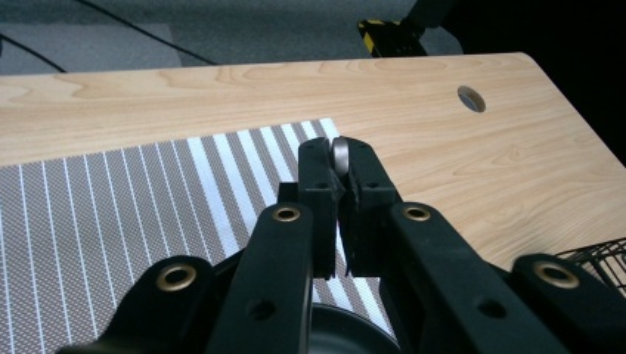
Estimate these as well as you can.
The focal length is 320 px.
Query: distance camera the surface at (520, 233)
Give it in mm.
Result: 364 mm
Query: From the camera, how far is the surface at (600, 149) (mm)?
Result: 522 mm
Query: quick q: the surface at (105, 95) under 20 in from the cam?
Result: Yes
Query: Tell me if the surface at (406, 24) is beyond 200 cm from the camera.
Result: No
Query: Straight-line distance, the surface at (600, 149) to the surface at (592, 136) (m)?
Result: 0.028 m
